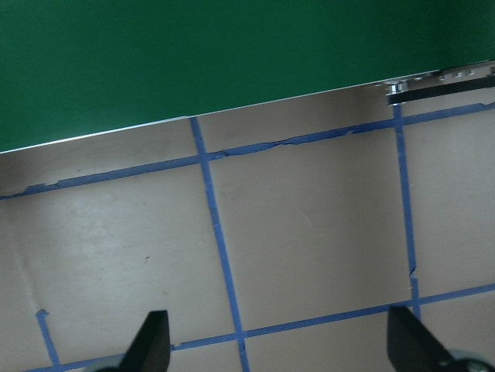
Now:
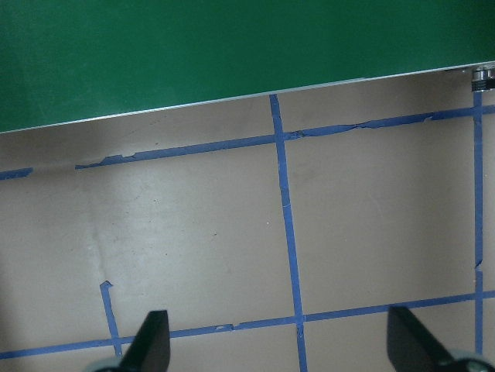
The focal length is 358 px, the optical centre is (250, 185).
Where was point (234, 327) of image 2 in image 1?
[175, 347]
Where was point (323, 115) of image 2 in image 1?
[245, 134]
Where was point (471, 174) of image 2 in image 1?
[397, 184]
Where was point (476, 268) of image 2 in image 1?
[411, 275]
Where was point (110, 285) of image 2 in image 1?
[46, 313]
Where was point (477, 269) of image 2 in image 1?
[412, 276]
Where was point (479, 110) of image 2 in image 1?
[400, 121]
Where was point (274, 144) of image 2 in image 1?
[198, 165]
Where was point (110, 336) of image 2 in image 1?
[51, 364]
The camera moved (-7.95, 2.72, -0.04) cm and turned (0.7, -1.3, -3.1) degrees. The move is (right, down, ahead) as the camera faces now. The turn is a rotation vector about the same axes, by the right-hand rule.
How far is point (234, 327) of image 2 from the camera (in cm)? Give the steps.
In image 1: (175, 347)
Lens distortion: small
With the camera's turn undone = (175, 347) rotated by (-0.7, 1.3, 3.1) degrees = (174, 347)
Disparity in x = 174 - 234 = -60 px
Pixels from centre = 174 - 250 = -76 px
Depth = (focal length * move right - pixels from centre * move ahead) / disparity = (358 * (-7.95) - (-76) * (-0.04)) / (-60) = (-2846.1 - 3.04) / (-60) = -2849.14 / (-60) = 47.5 cm
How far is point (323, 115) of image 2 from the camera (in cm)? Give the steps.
In image 1: (245, 134)
Lens distortion: small
With the camera's turn undone = (245, 134) rotated by (-0.7, 1.3, 3.1) degrees = (256, 138)
Disparity in x = 256 - 323 = -67 px
Pixels from centre = 256 - 250 = 6 px
Depth = (focal length * move right - pixels from centre * move ahead) / disparity = (358 * (-7.95) - 6 * (-0.04)) / (-67) = (-2846.1 - (-0.24)) / (-67) = -2845.86 / (-67) = 42.5 cm
